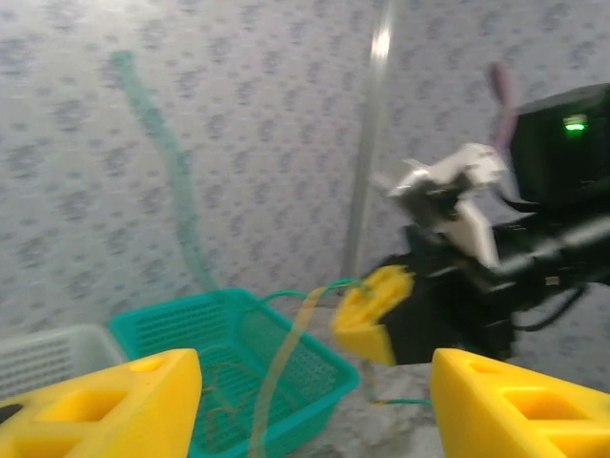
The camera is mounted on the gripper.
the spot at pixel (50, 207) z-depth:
53.0 centimeters.
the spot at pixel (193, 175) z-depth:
67.1 centimeters.
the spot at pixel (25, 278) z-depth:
53.1 centimeters.
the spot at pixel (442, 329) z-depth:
22.9 centimeters.
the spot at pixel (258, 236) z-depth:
81.7 centimeters.
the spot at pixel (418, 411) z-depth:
63.0 centimeters.
